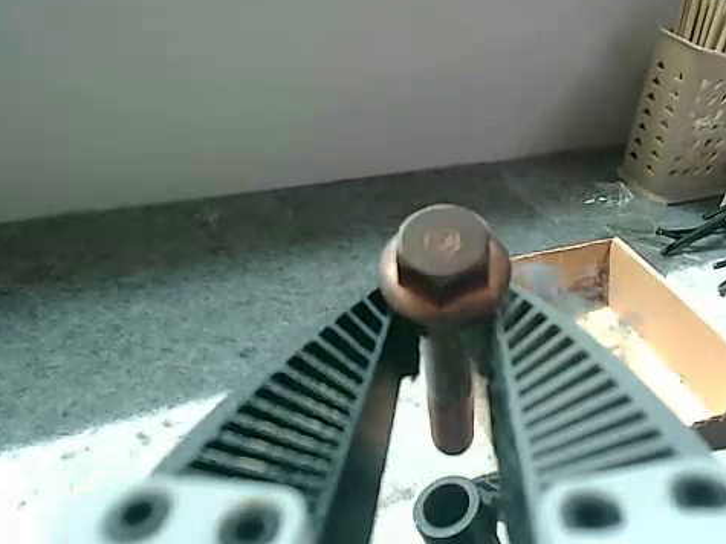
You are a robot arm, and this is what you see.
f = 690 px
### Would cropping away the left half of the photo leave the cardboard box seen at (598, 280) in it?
yes

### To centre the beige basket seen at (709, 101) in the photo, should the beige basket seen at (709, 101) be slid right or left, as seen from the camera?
left

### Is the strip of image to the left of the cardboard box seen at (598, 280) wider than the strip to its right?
yes

